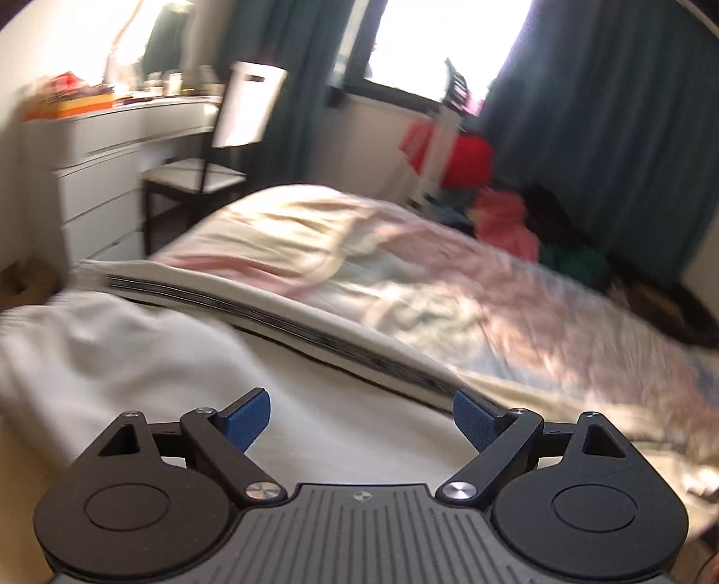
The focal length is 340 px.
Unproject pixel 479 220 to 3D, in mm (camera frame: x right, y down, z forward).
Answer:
(521, -416, 1395)

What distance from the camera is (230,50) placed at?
1.384 m

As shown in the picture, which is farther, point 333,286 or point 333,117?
point 333,117

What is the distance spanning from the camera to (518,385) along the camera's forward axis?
386 millimetres

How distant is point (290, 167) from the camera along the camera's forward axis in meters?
1.716

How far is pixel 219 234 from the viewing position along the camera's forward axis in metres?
0.479

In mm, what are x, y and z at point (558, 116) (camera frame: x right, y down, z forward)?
(992, -999, 1263)

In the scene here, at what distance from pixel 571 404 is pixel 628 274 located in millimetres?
1763

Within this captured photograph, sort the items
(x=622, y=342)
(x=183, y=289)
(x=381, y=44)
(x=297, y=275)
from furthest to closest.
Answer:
(x=381, y=44)
(x=622, y=342)
(x=297, y=275)
(x=183, y=289)

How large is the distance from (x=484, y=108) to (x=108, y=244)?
5.700ft

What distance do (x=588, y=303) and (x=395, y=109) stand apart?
1406 mm

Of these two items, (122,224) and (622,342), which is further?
(122,224)

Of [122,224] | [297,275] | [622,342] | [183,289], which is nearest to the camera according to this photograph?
[183,289]

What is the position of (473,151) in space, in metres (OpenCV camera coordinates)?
(0.468, -0.682, 1.241)

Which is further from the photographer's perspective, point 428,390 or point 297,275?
point 297,275

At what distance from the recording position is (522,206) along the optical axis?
4.671 feet

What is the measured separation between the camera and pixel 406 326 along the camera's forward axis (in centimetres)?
43.6

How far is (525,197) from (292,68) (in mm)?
1402

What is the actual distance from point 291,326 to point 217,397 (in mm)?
119

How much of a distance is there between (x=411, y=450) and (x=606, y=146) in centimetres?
189.6

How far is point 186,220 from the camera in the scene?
71.99 inches

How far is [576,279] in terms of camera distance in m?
1.188

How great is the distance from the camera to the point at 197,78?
1296 millimetres
